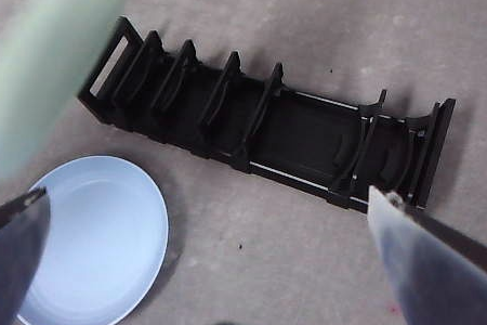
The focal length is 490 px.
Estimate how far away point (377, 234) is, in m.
0.13
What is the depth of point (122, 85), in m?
0.59
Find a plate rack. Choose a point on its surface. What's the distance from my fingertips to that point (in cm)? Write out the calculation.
Where the fingertips would meet: pixel (219, 200), depth: about 13.4 cm
Plate rack: pixel (271, 118), depth: about 57.9 cm
Ahead = object depth - fingertip depth = 57.9 - 13.4 = 44.5 cm
Right of the fingertips: about 6.1 cm
Down from the fingertips: about -1.2 cm
Straight-line distance = sqrt(ahead^2 + right^2 + down^2) = sqrt(44.5^2 + 6.1^2 + (-1.2)^2) = 44.9 cm
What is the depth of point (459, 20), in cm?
59.2
